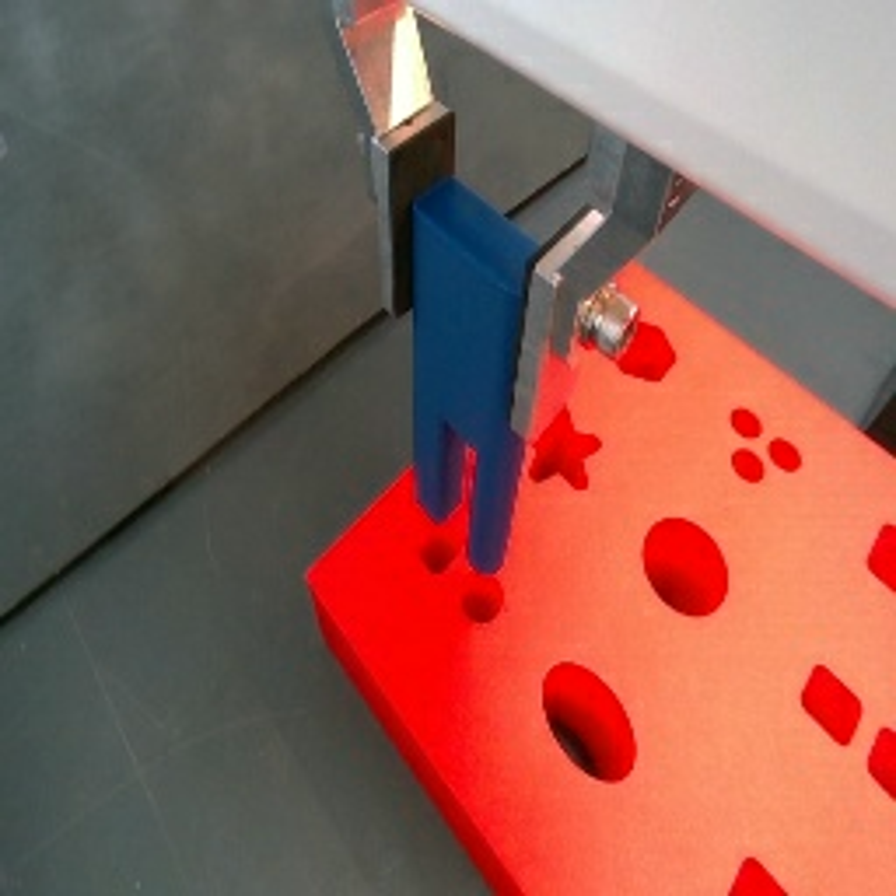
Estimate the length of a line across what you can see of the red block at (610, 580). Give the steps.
True size ≈ 24.1 cm
Edge pixels: (309, 580), (883, 580)
Size in pixels = 883 - 309 = 574 px
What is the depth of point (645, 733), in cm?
19.9
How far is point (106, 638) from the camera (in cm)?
26.4
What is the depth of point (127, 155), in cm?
27.8
